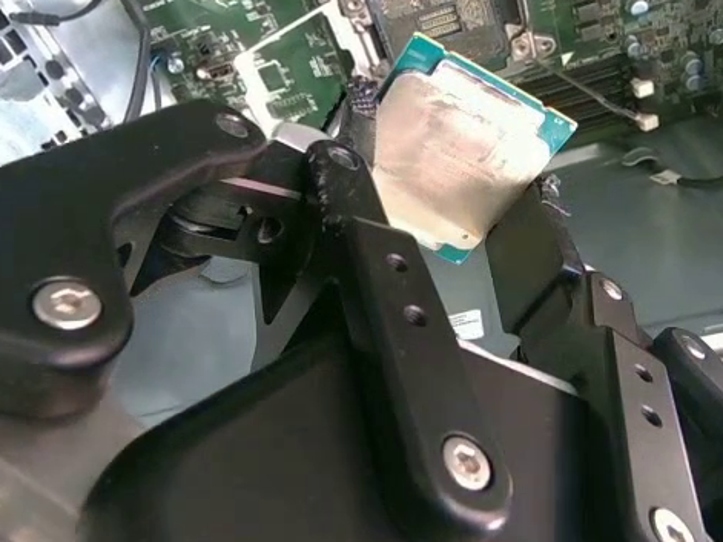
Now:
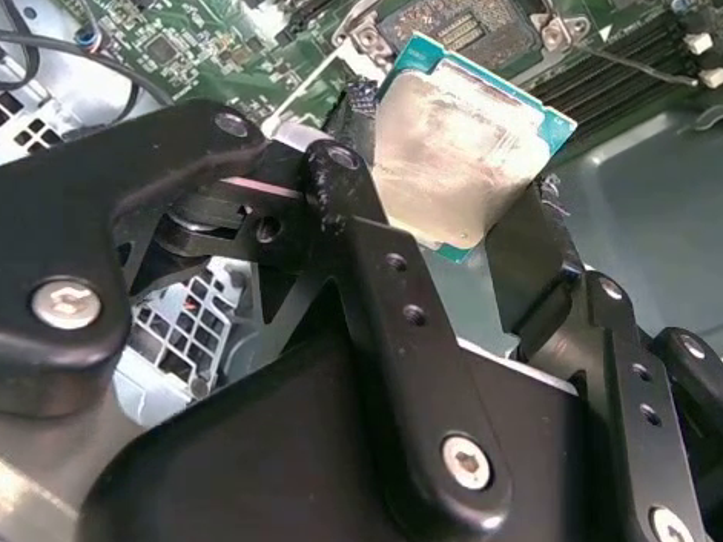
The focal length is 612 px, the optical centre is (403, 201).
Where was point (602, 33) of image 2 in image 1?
[563, 57]
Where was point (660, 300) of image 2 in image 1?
hidden
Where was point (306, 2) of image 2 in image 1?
out of view
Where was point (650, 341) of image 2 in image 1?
on the gripper
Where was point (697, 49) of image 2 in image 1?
[640, 93]
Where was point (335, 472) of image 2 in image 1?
on the gripper
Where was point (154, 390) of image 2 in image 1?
hidden
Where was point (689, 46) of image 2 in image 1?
[634, 89]
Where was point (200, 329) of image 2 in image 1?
hidden
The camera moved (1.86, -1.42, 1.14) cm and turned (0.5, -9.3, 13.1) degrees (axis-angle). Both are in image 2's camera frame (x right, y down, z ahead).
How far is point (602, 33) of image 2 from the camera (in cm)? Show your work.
Same point in image 1: (563, 57)
Lens distortion: small
With the camera's turn undone = (563, 57) rotated by (-0.5, 9.3, -13.1) degrees = (634, 9)
Shift in x = 634 − 602 = 32 px
Pixels from centre = 634 − 403 = 231 px
Depth = (focal length × move right − pixels from centre × move ahead) ÷ shift = (612 × 1.86 − 231 × 1.14) ÷ 32 = (1138.32 − 263.34) ÷ 32 = 874.98 ÷ 32 = 27.3 cm
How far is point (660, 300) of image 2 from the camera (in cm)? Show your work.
Same point in image 1: hidden, so can't triangulate
Depth by eye ≈ 22.9 cm
